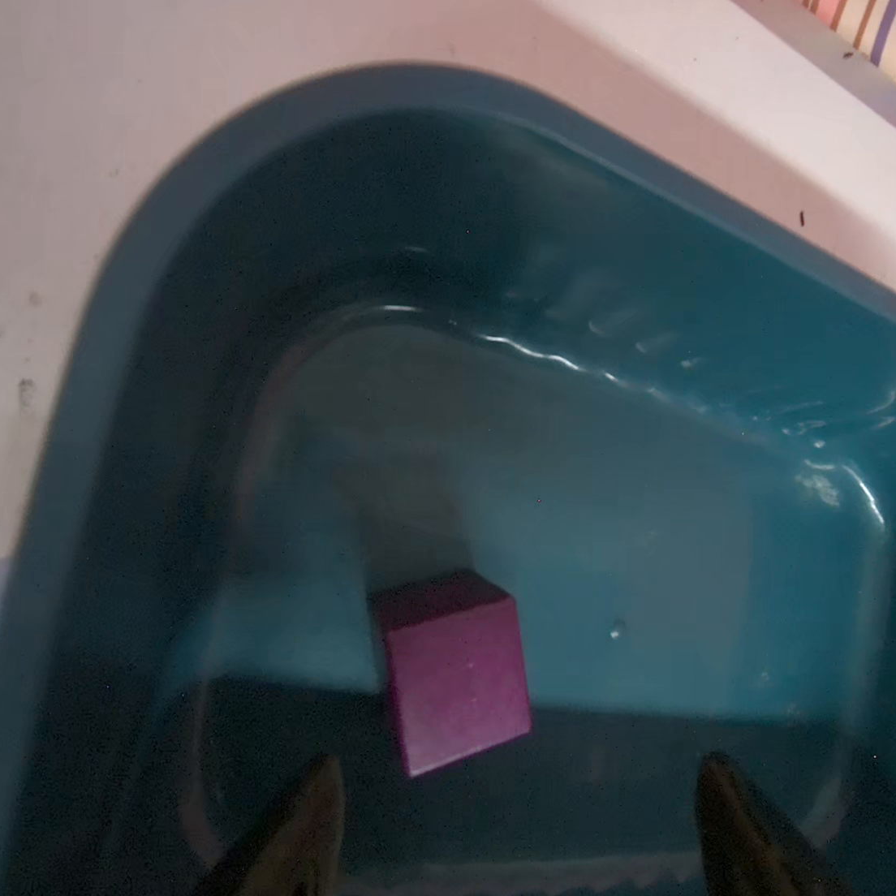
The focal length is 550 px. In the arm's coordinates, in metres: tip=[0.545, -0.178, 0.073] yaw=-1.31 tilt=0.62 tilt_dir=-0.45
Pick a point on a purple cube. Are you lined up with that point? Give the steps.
Purple cube: at (446, 620)
Spot straight below the gripper: (476, 737)
Offset right in the image ~ -0.006 m
Offset up in the image ~ 0.023 m
Image right, in the arm's axes = (cos(yaw), sin(yaw)) = (cos(-1.31), sin(-1.31)) = (0.258, -0.966)
Image up, in the arm's axes = (-sin(yaw), cos(yaw)) = (0.966, 0.258)
Move = offset right * image right + offset up * image up = -0.006 * (0.258, -0.966) + 0.023 * (0.966, 0.258) = (0.021, 0.012) m
New position = tip + move = (0.545, -0.178) + (0.021, 0.012) = (0.566, -0.166) m
Length of the move = sqrt(0.021**2 + 0.012**2) = 0.024 m
Lined up (within 0.02 m)? 0.024 >= 0.02, so no
